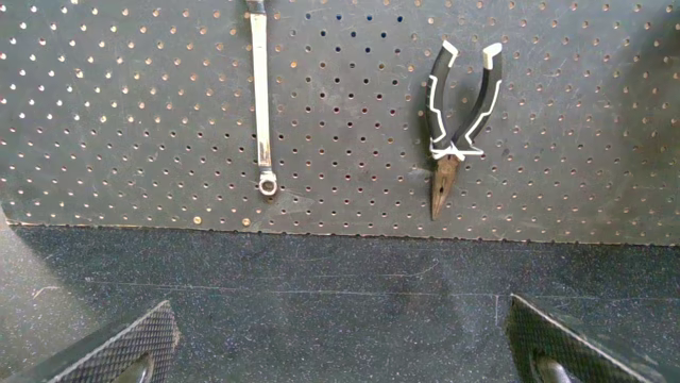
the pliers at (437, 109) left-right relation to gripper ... Right.
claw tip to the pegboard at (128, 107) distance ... 0.318 meters.
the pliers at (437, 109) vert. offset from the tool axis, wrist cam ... 0.007 meters up.
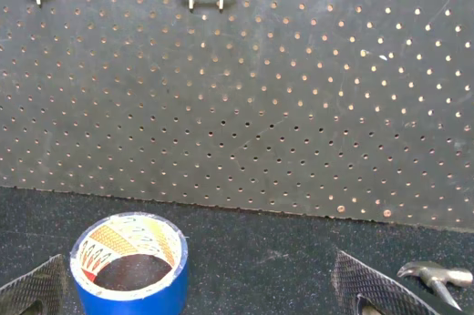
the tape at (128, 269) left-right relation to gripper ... Left.
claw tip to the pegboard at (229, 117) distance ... 0.232 meters.
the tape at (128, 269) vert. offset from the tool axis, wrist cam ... 0.142 meters down.
